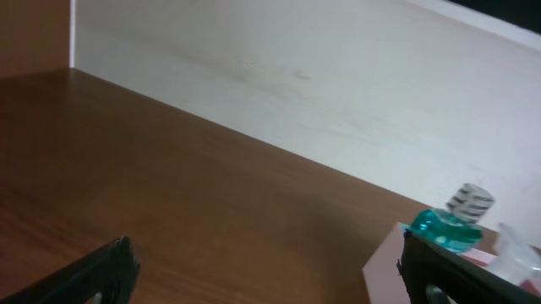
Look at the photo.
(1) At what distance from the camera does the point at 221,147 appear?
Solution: 550 mm
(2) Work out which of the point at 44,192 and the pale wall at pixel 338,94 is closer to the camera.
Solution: the point at 44,192
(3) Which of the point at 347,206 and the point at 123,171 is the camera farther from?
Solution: the point at 347,206
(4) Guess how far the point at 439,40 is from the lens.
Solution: 506 mm
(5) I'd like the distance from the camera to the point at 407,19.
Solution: 502 mm
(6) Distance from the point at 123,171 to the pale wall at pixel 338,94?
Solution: 423 mm
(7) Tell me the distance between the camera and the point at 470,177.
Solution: 598 mm
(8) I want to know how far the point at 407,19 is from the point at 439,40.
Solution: 73 mm
